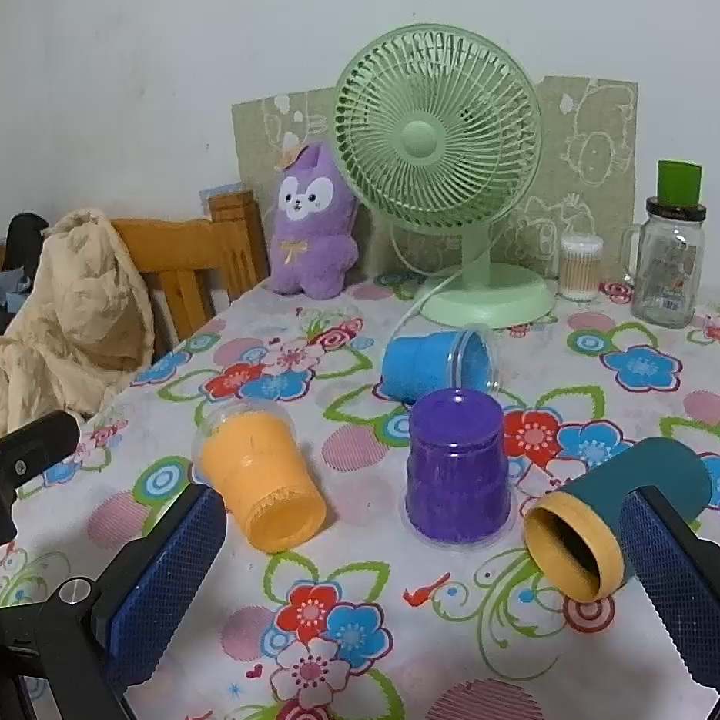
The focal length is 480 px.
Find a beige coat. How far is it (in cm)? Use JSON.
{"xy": [80, 336], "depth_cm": 65.1}
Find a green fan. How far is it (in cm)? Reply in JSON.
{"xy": [435, 127], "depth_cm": 39.9}
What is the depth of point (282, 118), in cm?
64.3
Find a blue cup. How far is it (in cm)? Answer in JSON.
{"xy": [444, 360], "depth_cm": 36.1}
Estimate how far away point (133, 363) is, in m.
0.803
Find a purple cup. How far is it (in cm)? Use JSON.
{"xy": [457, 457], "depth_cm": 24.5}
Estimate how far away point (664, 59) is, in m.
0.475
